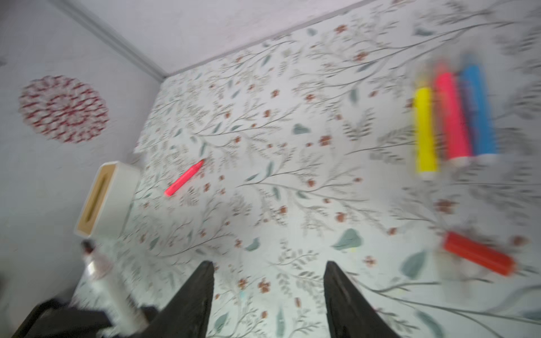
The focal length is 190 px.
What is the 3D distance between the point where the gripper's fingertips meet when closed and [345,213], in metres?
0.160

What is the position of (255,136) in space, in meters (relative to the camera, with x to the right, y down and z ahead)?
(-0.024, -0.048, 0.344)

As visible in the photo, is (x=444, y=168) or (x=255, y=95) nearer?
(x=444, y=168)

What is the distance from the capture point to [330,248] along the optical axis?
0.221m

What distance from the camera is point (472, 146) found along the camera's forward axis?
0.579 feet

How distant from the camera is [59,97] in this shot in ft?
1.700

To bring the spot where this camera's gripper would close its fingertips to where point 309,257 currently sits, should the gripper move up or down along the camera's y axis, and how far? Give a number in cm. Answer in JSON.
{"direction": "down", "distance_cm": 5.6}

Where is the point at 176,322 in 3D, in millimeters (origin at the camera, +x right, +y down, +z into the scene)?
(-29, 47, 60)

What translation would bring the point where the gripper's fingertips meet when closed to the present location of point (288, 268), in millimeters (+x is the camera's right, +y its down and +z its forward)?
(26, 73, 144)

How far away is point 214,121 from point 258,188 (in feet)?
0.680

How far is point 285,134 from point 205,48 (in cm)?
42.0

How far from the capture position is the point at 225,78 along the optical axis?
0.460 meters

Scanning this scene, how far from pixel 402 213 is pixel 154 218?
1.518 feet

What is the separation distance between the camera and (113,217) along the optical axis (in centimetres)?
46.5

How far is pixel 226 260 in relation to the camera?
290 mm

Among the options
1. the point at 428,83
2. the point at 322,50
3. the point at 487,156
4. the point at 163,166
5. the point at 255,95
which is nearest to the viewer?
the point at 487,156

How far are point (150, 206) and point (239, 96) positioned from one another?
1.057ft

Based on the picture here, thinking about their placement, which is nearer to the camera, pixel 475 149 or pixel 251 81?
pixel 475 149

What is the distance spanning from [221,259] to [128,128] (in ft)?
1.980

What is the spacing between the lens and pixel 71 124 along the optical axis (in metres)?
0.540

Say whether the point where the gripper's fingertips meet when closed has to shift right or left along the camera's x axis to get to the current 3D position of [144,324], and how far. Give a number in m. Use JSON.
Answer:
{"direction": "left", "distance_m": 0.101}

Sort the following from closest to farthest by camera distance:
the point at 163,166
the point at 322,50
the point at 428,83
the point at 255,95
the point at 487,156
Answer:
the point at 487,156
the point at 428,83
the point at 322,50
the point at 255,95
the point at 163,166

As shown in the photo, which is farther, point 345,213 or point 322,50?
point 322,50

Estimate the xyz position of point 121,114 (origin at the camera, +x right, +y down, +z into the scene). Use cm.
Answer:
(-49.6, -15.6, 63.6)

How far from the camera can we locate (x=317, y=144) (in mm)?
274

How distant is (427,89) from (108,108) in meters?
0.803

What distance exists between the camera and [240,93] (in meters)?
0.410
